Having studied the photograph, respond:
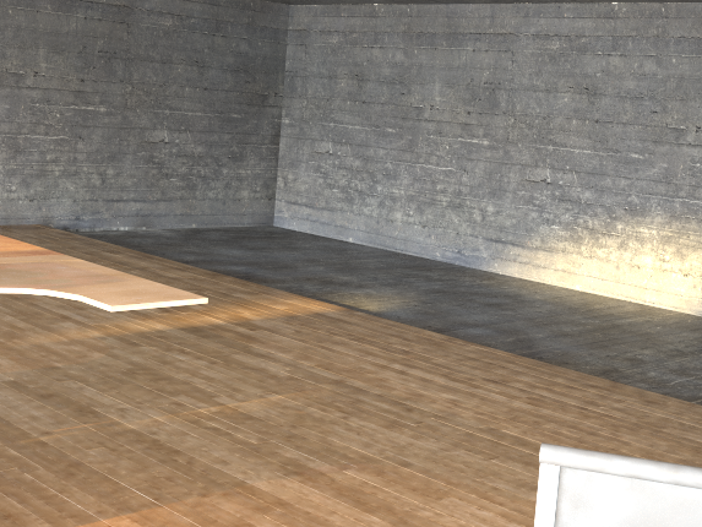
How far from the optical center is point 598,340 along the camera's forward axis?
301 inches

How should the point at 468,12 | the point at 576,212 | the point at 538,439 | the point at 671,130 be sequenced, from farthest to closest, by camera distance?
the point at 468,12 > the point at 576,212 > the point at 671,130 > the point at 538,439

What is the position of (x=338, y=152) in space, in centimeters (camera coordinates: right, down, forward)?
(-13, -124, 1200)

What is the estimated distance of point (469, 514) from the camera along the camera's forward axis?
3961 millimetres

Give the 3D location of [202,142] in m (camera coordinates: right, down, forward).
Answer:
(-1.63, -1.34, 11.96)

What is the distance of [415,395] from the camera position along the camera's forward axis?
552cm

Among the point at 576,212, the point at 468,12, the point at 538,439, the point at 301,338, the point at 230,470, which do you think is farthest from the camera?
the point at 468,12

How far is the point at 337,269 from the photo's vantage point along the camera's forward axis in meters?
9.94

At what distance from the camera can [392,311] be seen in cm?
810

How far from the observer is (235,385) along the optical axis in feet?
17.9

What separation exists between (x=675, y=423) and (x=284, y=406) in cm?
193

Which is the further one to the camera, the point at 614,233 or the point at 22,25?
the point at 22,25

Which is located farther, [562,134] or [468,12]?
[468,12]

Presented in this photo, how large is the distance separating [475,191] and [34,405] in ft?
21.1

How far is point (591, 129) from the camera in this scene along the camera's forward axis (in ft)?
31.5

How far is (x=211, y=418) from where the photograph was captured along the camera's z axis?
16.0ft

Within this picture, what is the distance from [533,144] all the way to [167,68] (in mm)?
4045

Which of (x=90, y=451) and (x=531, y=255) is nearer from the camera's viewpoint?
(x=90, y=451)

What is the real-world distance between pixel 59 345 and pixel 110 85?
560cm

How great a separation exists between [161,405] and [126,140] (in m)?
6.72

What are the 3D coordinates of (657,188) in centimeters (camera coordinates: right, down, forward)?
(263, -65, 916)

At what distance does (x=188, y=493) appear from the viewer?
3973mm

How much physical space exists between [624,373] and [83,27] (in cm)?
667
